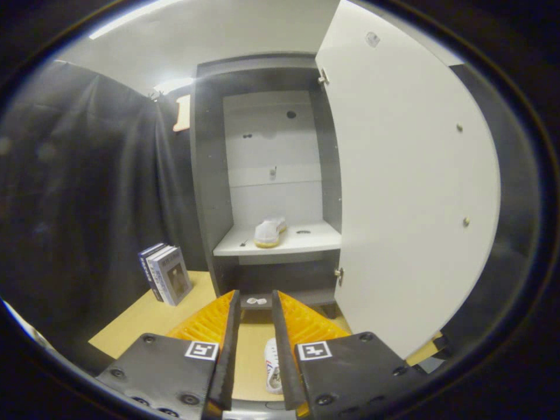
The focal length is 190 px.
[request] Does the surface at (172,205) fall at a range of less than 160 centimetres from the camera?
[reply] yes
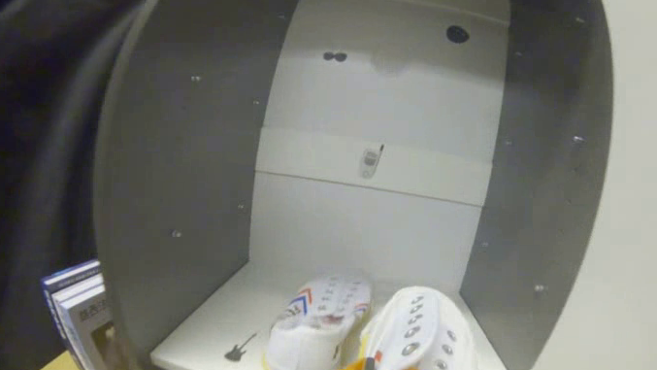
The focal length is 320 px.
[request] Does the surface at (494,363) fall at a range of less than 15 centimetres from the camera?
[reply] no
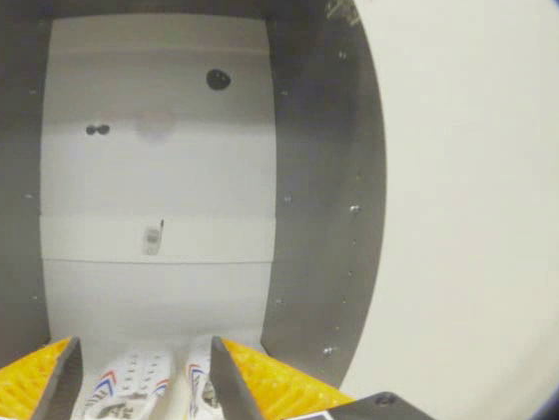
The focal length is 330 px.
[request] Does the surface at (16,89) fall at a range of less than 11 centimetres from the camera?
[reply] no
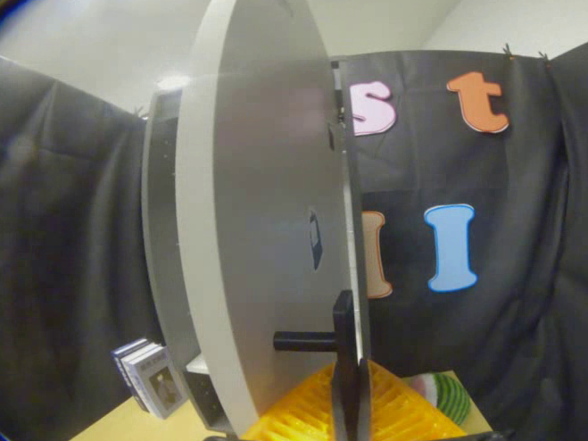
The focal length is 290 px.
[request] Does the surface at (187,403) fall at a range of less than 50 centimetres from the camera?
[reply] no
